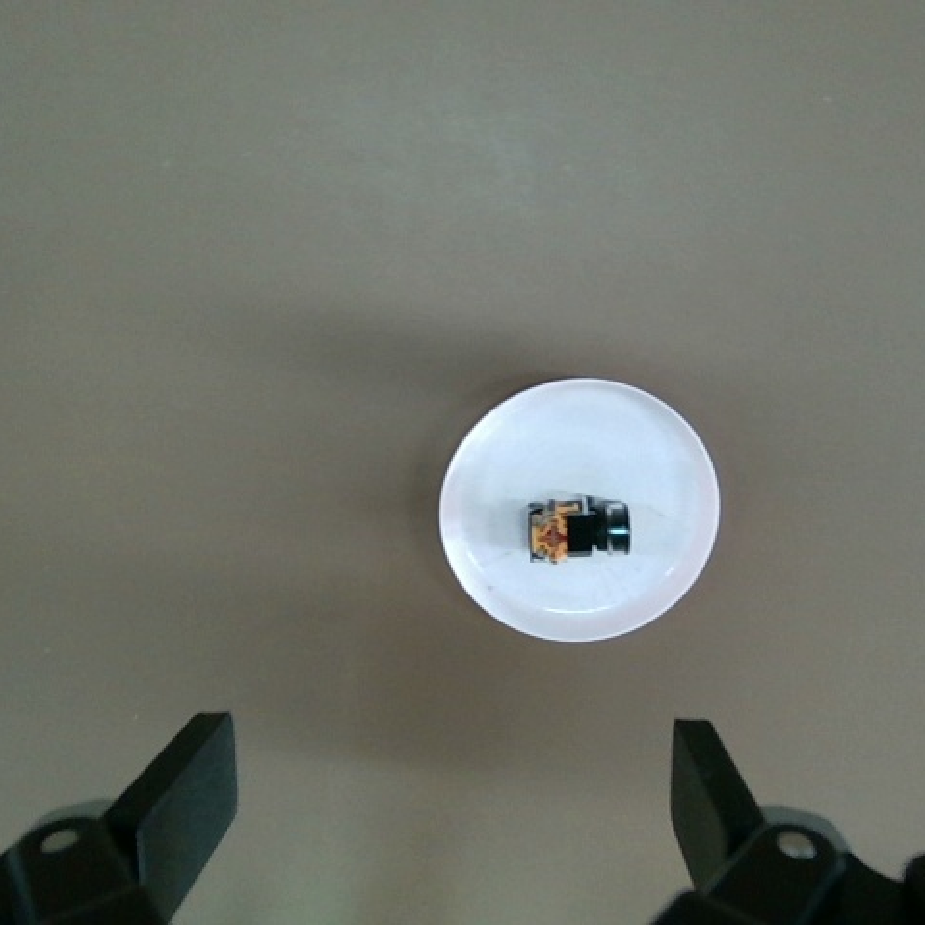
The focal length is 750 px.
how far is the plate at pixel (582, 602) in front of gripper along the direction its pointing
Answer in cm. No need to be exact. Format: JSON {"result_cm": 35}
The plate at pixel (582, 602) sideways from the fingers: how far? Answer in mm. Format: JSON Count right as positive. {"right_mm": 66}
